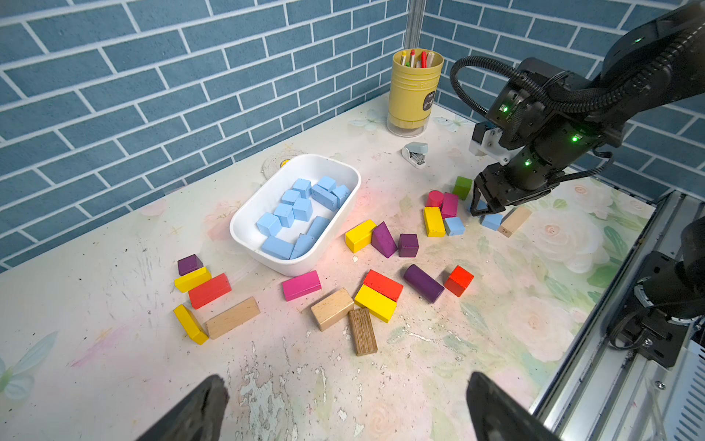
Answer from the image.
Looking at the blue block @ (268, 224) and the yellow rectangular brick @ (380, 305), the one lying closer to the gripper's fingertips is the yellow rectangular brick.
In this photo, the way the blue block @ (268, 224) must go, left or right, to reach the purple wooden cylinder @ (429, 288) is right.
